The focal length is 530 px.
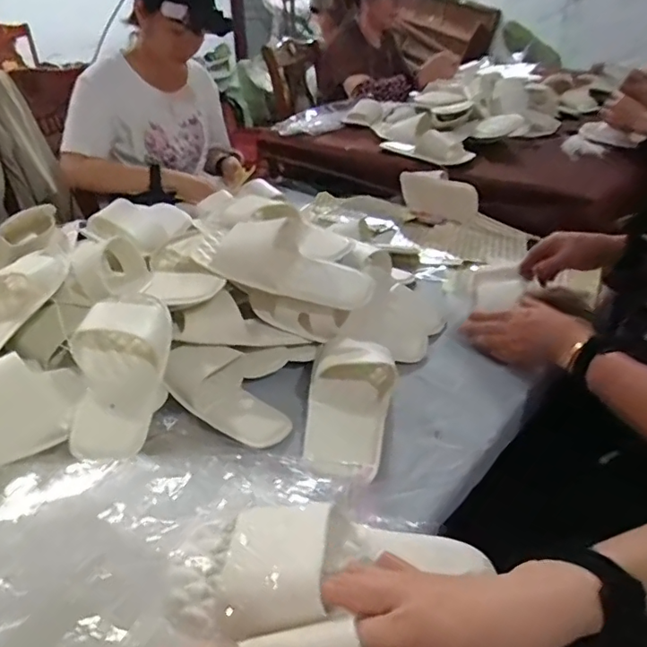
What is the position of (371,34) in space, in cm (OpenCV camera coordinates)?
(14.9, -90.1, 165.8)

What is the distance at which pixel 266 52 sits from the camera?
1815 mm

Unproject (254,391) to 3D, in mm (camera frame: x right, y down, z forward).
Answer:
(-91, 90, 709)

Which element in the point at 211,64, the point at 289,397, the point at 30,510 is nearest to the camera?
the point at 30,510

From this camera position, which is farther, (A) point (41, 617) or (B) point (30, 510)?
(B) point (30, 510)

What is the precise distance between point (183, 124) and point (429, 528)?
1096 mm

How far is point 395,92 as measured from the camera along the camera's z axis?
167.2 cm

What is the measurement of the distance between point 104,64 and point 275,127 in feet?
1.418

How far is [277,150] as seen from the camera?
1408mm

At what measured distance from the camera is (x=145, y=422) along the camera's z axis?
1.859 ft

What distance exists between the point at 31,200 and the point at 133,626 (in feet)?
4.198

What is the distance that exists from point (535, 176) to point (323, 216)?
1.537 feet

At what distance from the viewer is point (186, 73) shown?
1253 millimetres

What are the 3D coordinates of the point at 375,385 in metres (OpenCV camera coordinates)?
(0.069, 0.082, 0.701)

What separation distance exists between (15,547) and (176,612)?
0.158 metres

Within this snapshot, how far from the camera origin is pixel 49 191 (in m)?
1.401

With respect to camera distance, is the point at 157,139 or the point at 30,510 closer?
the point at 30,510

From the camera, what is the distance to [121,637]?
0.373m

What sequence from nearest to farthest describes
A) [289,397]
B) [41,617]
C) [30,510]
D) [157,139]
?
[41,617] → [30,510] → [289,397] → [157,139]

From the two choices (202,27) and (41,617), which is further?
(202,27)

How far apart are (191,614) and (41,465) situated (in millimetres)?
238

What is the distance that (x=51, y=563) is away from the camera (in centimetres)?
42.0

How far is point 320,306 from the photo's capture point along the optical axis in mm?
713
